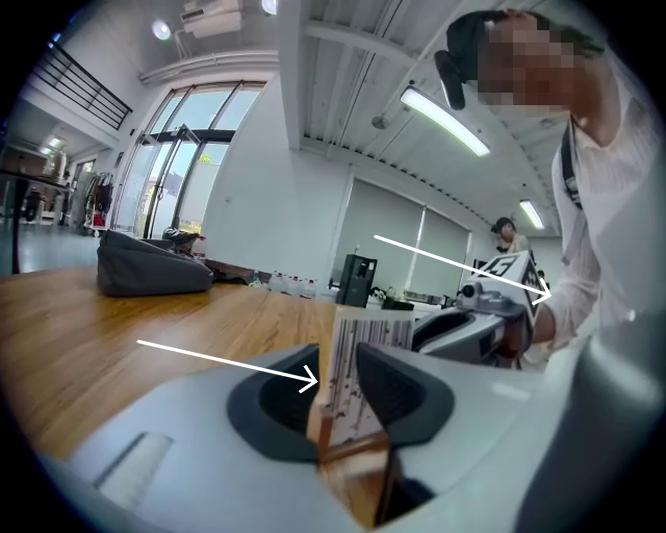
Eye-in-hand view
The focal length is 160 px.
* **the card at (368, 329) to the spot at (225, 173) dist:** 11.1ft
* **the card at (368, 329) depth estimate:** 0.5ft
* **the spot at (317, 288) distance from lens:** 9.0ft
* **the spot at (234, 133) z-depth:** 7.1ft
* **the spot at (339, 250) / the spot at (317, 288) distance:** 2.6ft
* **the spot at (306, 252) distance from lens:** 8.8ft
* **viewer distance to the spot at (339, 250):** 9.4ft
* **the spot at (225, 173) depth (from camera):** 7.3ft
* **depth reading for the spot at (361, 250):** 9.7ft
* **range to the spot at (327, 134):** 7.2ft
